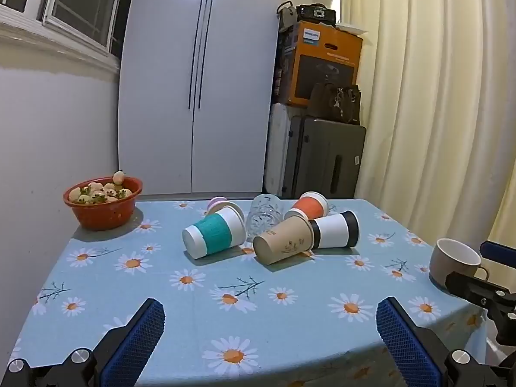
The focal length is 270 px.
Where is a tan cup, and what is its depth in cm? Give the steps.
Position in the image: (291, 237)
Edge pixels: (254, 250), (311, 228)
Size in the image = √((311 − 254)² + (250 − 228)²) = 61 px
True size ≈ 10.4 cm
Distance = focal length × true size / size in the image = 270 × 10.4 / 61 = 46.0 cm
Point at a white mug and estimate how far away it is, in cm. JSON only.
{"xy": [451, 258], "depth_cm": 38.2}
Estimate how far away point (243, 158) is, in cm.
177.1
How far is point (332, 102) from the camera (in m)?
1.307
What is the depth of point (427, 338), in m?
0.078
